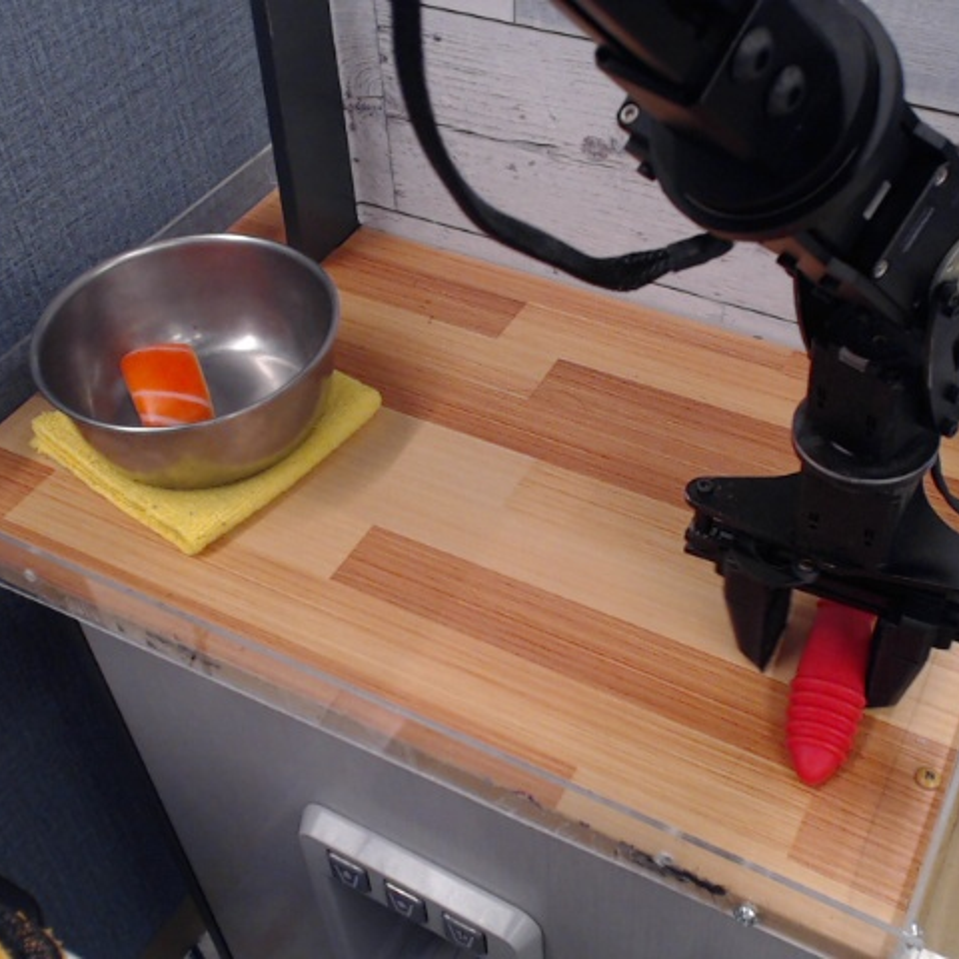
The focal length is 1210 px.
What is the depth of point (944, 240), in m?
0.266
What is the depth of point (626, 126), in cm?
25.2
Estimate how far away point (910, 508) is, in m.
0.375
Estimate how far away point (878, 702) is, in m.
0.400
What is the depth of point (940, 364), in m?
0.291
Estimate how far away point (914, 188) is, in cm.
25.5
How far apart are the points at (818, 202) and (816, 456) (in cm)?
12.4
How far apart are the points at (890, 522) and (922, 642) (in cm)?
4.7
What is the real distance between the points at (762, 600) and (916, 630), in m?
0.048
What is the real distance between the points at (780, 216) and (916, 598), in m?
0.182
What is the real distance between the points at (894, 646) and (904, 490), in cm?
6.2
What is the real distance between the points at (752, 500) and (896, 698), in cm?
8.1
